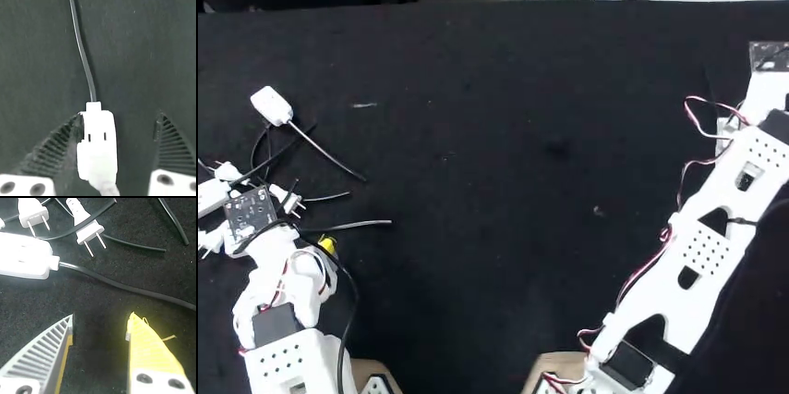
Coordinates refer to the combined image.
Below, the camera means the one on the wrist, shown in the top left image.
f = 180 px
In this picture, how far from the camera is the spot at pixel column 35, row 117? Tell me briefly. 141 millimeters.
Quick one: depth of the spot at pixel column 47, row 168? Tell me briefly. Roughly 84 millimeters from the viewpoint.
Find the distance between the spot at pixel column 47, row 168 and the spot at pixel column 71, row 70. Tell me briefly. Estimated: 81 millimeters.
The spot at pixel column 9, row 105 is how far from the camera? Tell me briefly. 138 millimeters from the camera.
distance camera the spot at pixel column 173, row 188
Tell me briefly. Somewhere near 72 millimeters.
More than 360 millimeters between the camera and the spot at pixel column 150, row 102? Return a boolean. False
From the camera, how far is the spot at pixel column 104, row 21? Tell me briefly. That's 150 millimeters.
